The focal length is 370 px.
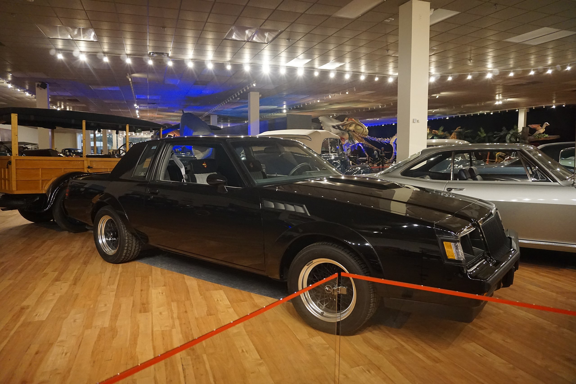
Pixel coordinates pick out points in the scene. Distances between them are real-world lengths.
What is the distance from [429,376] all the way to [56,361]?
2.20 metres

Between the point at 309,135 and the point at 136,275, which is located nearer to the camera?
the point at 136,275

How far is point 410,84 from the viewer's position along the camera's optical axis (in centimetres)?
784

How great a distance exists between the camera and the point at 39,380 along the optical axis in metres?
2.09

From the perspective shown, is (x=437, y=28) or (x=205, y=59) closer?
(x=437, y=28)

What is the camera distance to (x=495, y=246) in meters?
2.62

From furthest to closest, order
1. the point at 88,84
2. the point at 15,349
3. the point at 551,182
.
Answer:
the point at 88,84
the point at 551,182
the point at 15,349

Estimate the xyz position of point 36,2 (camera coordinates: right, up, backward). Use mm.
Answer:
(-5353, 4025, -7883)

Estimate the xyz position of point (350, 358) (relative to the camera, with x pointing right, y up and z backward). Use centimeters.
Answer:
(23, -62, -137)

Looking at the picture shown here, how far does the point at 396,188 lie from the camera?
2.99 metres

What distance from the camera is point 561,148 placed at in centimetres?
632

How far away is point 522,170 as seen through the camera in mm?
4617

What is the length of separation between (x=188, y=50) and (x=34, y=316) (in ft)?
33.6

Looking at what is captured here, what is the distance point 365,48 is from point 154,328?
1060cm

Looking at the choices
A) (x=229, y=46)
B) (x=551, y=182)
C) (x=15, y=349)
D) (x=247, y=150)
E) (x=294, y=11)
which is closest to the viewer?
(x=15, y=349)

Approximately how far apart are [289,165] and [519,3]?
7596 mm

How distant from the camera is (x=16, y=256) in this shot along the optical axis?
4609 mm

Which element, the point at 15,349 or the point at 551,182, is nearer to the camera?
the point at 15,349

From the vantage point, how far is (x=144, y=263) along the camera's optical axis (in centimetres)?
423

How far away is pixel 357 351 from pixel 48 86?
20090 millimetres

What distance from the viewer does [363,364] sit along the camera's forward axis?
1335 millimetres

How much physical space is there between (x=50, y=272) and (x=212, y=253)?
2.10 metres

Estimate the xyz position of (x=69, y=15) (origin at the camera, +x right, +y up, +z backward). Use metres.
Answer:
(-5.04, 4.07, -8.55)
